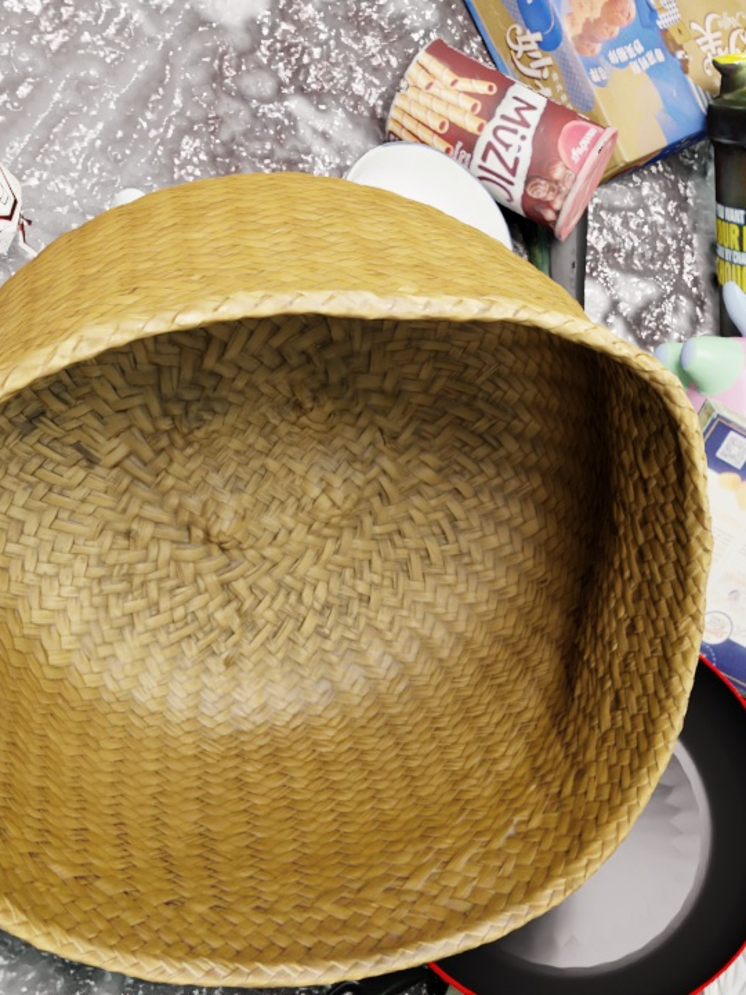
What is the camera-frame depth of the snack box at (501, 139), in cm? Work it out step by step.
Opposite edges: (398, 87), (595, 188)
Real span across the line of sight: about 13.1 cm
Span in pixels = sqrt((595 - 398)^2 + (188 - 87)^2) = 221 px
Focal length: about 1270 px
Distance = focal length * real span / span in pixels = 1270 * 13.1 / 221 = 75.3 cm
